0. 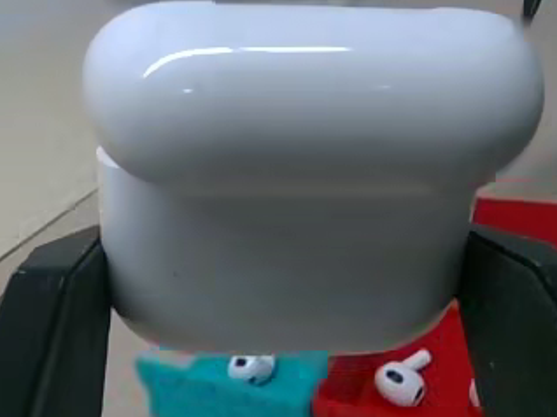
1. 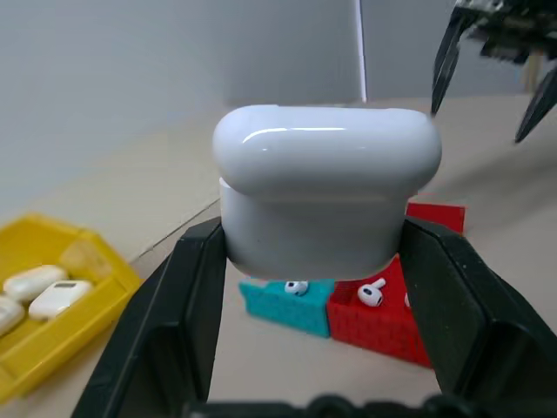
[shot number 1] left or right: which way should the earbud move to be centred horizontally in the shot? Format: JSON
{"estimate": "left"}
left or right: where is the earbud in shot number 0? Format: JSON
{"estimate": "right"}
